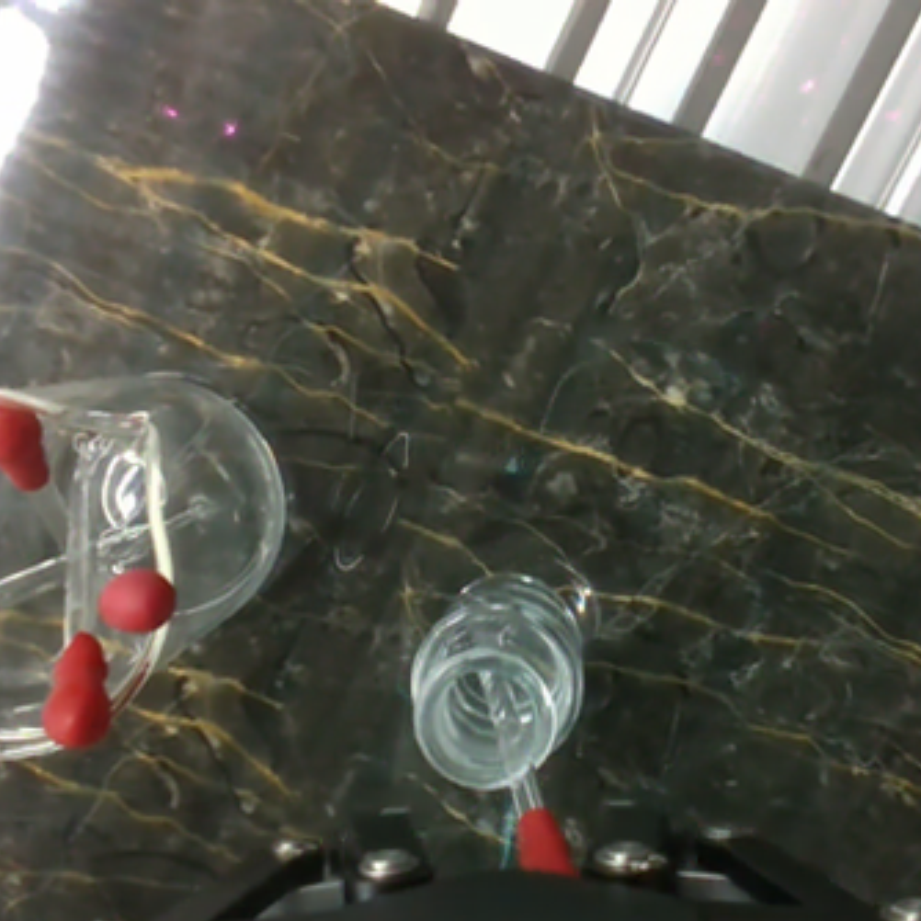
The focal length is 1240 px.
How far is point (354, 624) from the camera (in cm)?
38.5
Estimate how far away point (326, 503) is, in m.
0.380
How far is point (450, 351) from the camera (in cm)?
37.1
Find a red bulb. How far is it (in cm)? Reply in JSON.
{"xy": [139, 602], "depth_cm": 25.6}
